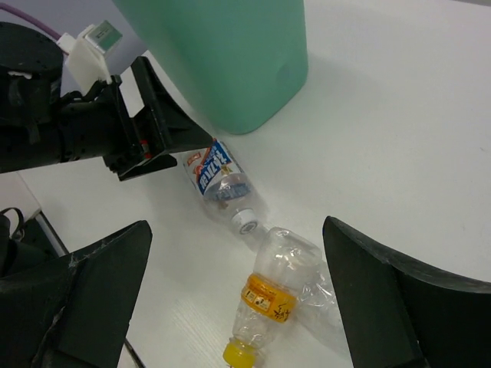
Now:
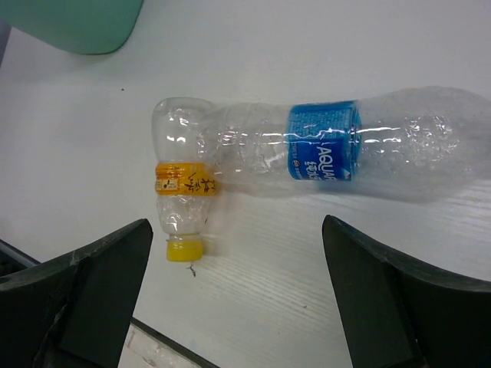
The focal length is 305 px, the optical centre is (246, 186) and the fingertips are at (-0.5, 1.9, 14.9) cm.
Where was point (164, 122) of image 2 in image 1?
[277, 245]
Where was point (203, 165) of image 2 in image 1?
[294, 300]
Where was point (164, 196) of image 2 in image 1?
[251, 309]
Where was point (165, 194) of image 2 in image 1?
[253, 308]
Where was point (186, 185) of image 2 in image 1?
[274, 311]
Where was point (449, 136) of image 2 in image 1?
out of view
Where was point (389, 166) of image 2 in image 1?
out of view
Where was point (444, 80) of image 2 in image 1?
out of view
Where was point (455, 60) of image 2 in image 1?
out of view
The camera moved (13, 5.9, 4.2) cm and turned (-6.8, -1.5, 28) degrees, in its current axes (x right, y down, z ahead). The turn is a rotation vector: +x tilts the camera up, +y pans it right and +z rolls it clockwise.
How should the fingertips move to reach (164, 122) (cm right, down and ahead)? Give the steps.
Same point in image 1: (277, 245)
Lens distortion: small
Corrected for the turn = (277, 245) rotated by (6.8, 1.5, -28) degrees = (300, 187)
Shift in x = 300 - 164 = 136 px
Pixels from centre = 300 - 246 = 54 px
Depth = (focal length * move right - pixels from centre * move ahead) / shift = (305 * 13 - 54 * 4.2) / 136 = (3965 - 226.8) / 136 = 3738.2 / 136 = 27.5 cm
Right of the camera = (x - centre x) * depth / focal length = (164 - 246) * 27.5 / 305 = -7.4 cm
Down from the camera = (y - centre y) * depth / focal length = (122 - 186) * 27.5 / 305 = -5.8 cm
Offset = (right, down, depth) - fingertips = (-7.4, -5.8, 27.5) - (-0.5, 1.9, 14.9) = (-6.9, -7.7, 12.6) cm
Is that point where the fingertips would close? no
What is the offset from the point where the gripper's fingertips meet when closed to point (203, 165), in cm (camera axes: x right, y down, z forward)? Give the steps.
Same point in image 1: (294, 300)
Lens distortion: small
Corrected for the turn = (294, 300) rotated by (6.8, 1.5, -28) degrees = (339, 226)
Shift in x = 339 - 203 = 136 px
Pixels from centre = 339 - 246 = 93 px
Depth = (focal length * move right - pixels from centre * move ahead) / shift = (305 * 13 - 93 * 4.2) / 136 = (3965 - 390.6) / 136 = 3574.4 / 136 = 26.3 cm
Right of the camera = (x - centre x) * depth / focal length = (203 - 246) * 26.3 / 305 = -3.7 cm
Down from the camera = (y - centre y) * depth / focal length = (165 - 186) * 26.3 / 305 = -1.8 cm
Offset = (right, down, depth) - fingertips = (-3.7, -1.8, 26.3) - (-0.5, 1.9, 14.9) = (-3.2, -3.7, 11.4) cm
Is that point where the fingertips would close? no
